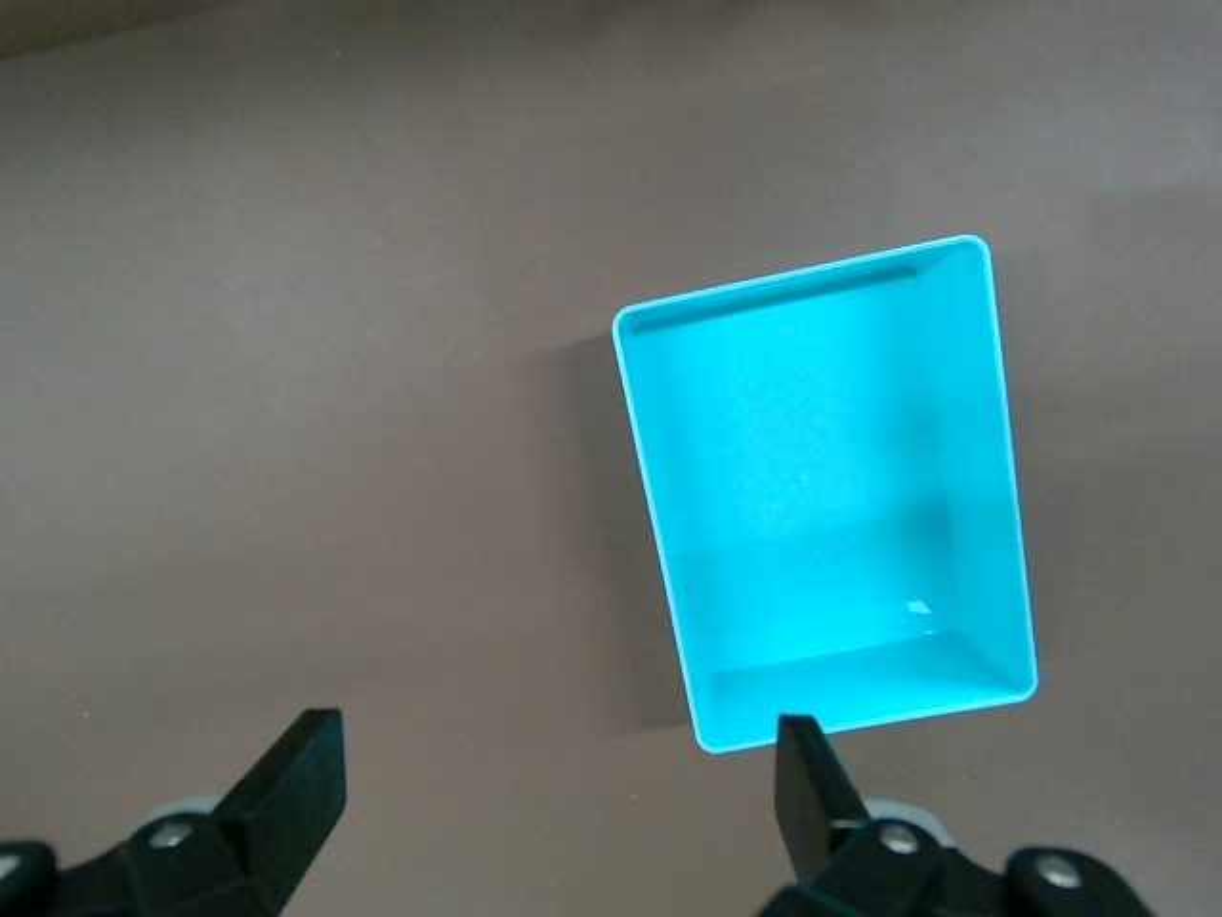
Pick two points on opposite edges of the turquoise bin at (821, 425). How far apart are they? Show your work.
Physical size ≈ 26.3 cm
Edge pixels: (655, 535), (1013, 464)
Size in the image = √((1013 − 655)² + (535 − 464)²) = 365 px
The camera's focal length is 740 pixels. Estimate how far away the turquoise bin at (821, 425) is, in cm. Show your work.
Distance = focal length × physical size ÷ size in the image = 740 × 26.3 ÷ 365 = 53.3 cm
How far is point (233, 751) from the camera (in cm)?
65.0
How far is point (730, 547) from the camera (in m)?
0.597
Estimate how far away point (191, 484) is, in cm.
61.2
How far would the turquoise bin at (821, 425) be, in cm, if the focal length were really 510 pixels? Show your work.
Distance = focal length × physical size ÷ size in the image = 510 × 26.3 ÷ 365 = 36.7 cm
